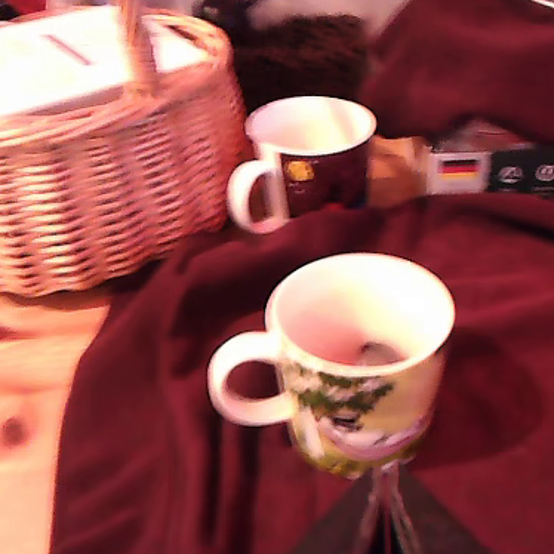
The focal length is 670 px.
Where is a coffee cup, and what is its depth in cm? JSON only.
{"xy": [311, 139], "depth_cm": 47.9}
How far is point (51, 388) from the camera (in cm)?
37.3
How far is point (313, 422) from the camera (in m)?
0.30
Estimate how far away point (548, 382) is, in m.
0.37
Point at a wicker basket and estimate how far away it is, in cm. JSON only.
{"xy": [61, 200], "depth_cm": 37.6}
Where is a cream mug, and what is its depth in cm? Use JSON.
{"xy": [357, 325], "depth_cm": 35.0}
